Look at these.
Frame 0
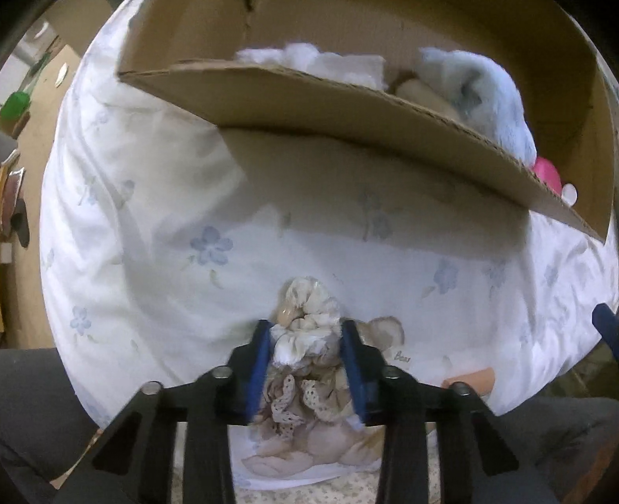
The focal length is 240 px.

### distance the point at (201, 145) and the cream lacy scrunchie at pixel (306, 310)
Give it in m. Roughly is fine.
0.11 m

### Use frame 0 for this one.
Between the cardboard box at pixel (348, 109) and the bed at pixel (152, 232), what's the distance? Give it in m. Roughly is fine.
0.12 m

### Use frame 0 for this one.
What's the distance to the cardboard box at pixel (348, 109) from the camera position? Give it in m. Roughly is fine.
0.06 m

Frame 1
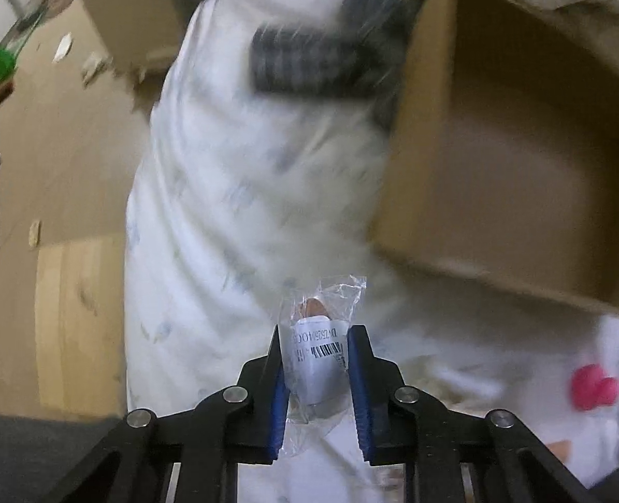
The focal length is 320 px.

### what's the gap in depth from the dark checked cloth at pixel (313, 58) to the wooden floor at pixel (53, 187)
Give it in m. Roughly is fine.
0.49 m

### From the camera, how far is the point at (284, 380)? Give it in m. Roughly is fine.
0.09 m

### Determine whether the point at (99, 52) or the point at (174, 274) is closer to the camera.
the point at (174, 274)

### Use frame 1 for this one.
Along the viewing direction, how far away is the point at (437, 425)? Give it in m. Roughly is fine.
0.06 m

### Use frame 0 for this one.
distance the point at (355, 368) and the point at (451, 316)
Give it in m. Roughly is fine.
0.10 m

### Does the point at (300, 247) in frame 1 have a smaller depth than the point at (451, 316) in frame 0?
no

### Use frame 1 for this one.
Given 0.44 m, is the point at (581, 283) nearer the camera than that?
yes

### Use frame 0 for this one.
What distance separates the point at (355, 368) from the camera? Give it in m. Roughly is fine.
0.08 m

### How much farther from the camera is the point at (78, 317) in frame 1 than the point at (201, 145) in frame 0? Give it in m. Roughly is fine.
0.39 m

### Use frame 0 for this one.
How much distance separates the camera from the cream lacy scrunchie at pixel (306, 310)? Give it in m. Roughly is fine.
0.12 m

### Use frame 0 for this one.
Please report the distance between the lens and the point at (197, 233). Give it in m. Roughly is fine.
0.12 m

